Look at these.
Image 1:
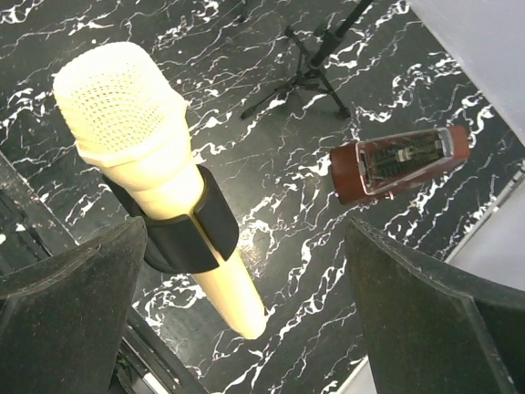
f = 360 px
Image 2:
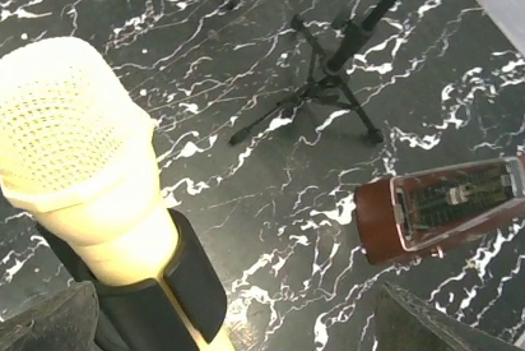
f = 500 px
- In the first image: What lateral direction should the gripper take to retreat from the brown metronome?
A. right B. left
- B. left
